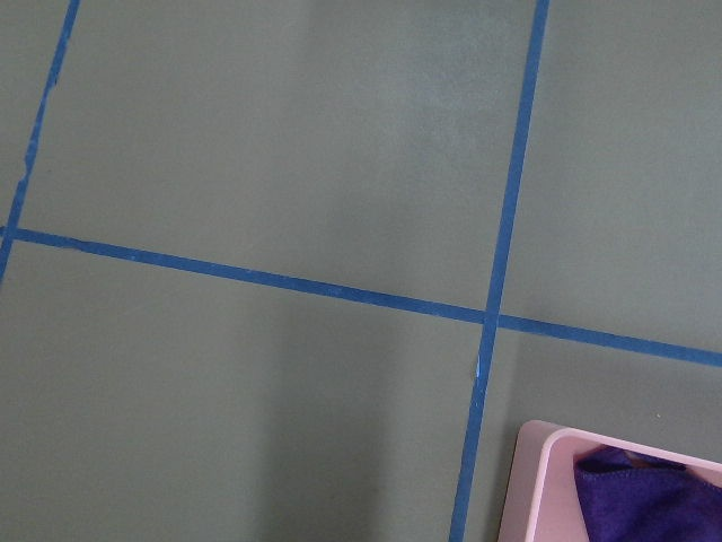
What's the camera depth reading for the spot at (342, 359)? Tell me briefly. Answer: Looks like 40.2 cm.
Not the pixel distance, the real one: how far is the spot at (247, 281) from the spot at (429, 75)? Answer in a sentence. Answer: It's about 22.4 cm.
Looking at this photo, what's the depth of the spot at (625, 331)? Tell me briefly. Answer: 38.7 cm or so.
